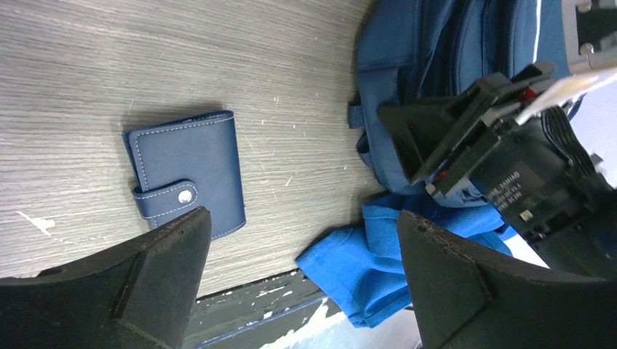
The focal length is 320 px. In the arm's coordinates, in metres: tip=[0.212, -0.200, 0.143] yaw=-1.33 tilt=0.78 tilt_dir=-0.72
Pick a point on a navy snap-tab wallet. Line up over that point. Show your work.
Navy snap-tab wallet: at (182, 150)
Spot straight below the gripper: (206, 147)
Gap right in the picture ≈ -0.017 m
Gap up in the picture ≈ 0.002 m
Picture right, in the arm's axes = (cos(yaw), sin(yaw)) = (cos(-1.33), sin(-1.33)) = (0.238, -0.971)
Picture up, in the arm's axes = (-sin(yaw), cos(yaw)) = (0.971, 0.238)
Move = gap right × picture right + gap up × picture up = -0.017 × (0.238, -0.971) + 0.002 × (0.971, 0.238) = (-0.002, 0.017) m
Goal = tip + move = (0.212, -0.200) + (-0.002, 0.017) = (0.210, -0.183) m
Distance to move = √((-0.002)² + 0.017²) = 0.017 m
Lined up before moving (within 0.02 m)? 0.017 < 0.02, so yes
